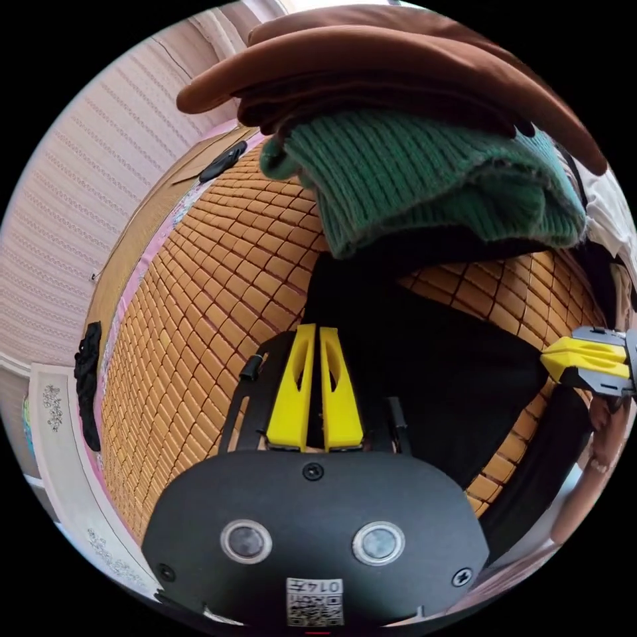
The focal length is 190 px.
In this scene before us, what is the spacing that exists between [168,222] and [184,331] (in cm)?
41.0

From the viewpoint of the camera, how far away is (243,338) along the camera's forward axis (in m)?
0.211

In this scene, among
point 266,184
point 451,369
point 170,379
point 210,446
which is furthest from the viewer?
point 266,184

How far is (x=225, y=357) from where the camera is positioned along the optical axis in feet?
0.693

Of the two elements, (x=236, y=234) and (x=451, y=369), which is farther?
(x=236, y=234)

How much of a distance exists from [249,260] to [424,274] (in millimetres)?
219

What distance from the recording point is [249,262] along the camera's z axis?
0.238 metres

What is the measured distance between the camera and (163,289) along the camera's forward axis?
29.2cm

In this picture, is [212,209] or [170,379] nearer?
[170,379]

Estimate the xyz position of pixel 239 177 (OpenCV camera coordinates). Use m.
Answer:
(-0.184, -0.336, 0.324)

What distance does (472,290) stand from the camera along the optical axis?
15.2cm

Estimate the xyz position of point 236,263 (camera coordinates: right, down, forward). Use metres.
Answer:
(-0.120, -0.088, 0.245)

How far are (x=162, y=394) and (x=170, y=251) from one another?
0.306 m

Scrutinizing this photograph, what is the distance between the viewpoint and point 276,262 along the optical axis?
0.224 meters

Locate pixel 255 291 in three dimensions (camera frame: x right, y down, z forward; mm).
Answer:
(-81, -41, 222)

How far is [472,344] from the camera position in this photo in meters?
0.134

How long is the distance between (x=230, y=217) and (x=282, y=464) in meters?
0.365

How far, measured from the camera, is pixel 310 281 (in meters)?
0.197

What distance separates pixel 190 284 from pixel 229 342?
14.9cm

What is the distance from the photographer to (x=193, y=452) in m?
0.194

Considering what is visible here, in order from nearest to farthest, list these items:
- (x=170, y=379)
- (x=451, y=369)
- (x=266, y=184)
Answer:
(x=451, y=369), (x=170, y=379), (x=266, y=184)

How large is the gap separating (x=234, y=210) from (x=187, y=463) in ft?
1.423
